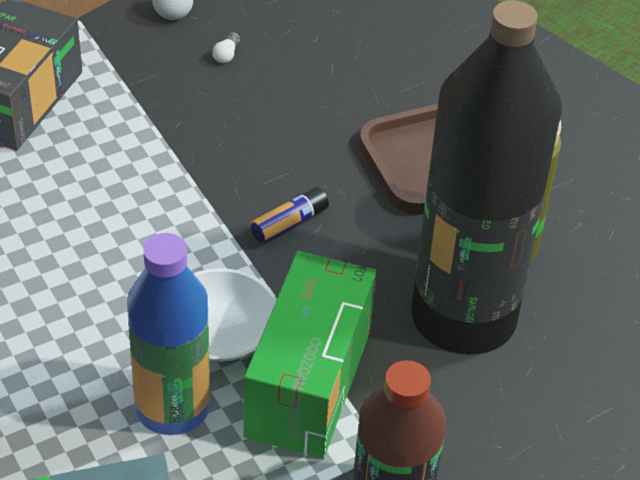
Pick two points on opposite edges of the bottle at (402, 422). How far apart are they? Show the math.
Real span ≈ 5.9 cm
Opposite edges: (359, 418), (445, 426)
Span in the image = √((445 − 359)² + (426 − 418)²) = 86 px
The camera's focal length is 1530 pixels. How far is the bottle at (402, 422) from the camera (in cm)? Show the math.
Distance = focal length × real span / span in the image = 1530 × 5.9 / 86 = 105.0 cm
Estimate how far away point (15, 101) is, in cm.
133.3
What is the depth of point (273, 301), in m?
1.225
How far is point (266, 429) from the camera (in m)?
1.147
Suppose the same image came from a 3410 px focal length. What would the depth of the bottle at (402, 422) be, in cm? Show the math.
Distance = focal length × real span / span in the image = 3410 × 5.9 / 86 = 233.9 cm
